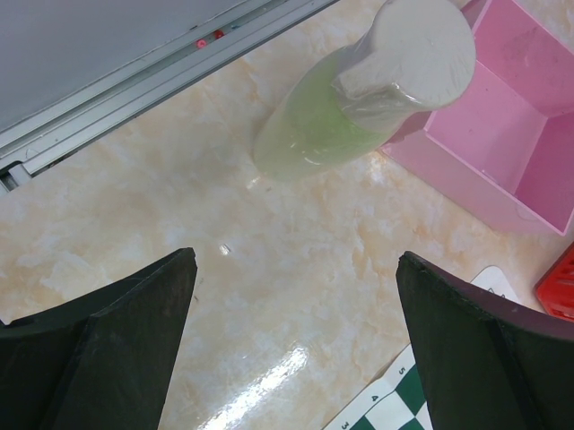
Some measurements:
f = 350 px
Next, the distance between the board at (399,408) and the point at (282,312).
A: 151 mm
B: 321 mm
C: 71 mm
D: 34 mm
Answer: A
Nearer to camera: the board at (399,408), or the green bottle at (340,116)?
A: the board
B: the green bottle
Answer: B
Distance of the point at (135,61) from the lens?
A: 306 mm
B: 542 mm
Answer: A
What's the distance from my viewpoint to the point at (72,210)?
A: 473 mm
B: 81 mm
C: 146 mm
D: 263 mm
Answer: D
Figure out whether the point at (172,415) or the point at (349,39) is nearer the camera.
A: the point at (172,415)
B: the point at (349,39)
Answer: A
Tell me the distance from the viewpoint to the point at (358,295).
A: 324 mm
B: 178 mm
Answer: A
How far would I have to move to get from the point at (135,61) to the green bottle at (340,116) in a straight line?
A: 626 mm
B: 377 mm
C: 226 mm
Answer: C
